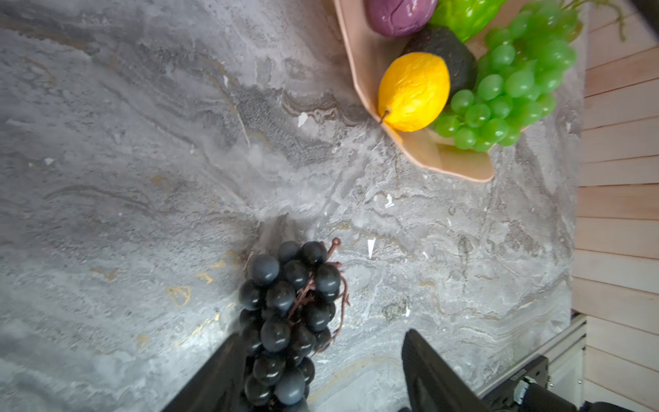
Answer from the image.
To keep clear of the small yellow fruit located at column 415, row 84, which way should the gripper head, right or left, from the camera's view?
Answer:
Left.
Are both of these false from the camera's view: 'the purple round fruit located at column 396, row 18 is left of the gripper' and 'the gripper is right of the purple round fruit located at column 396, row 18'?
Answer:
Yes.
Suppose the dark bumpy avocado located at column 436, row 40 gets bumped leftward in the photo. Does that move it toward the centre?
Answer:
Yes.
